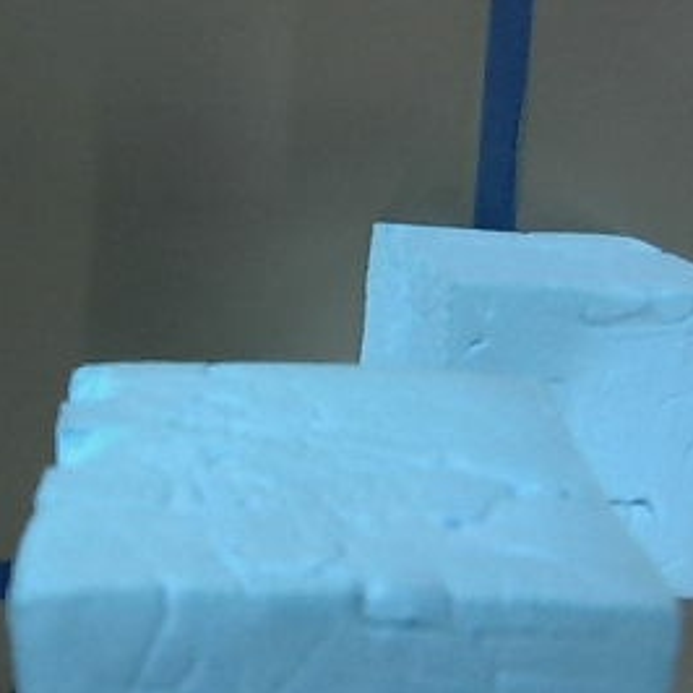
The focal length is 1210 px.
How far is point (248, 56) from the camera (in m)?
0.27
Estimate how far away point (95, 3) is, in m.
0.26
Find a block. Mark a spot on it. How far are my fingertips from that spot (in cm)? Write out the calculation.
Where the fingertips would meet: at (303, 641), depth ≈ 16.0 cm
Block: at (321, 595), depth ≈ 11.0 cm
Ahead = object depth − fingertip depth = 11.0 − 16.0 = -5.0 cm
Right of the fingertips ≈ -0.2 cm
Down from the fingertips ≈ -2.2 cm
Straight-line distance = √(ahead² + right² + down²) = √((-5.0)² + (-0.2)² + (-2.2)²) = 5.5 cm
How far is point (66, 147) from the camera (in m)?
0.27
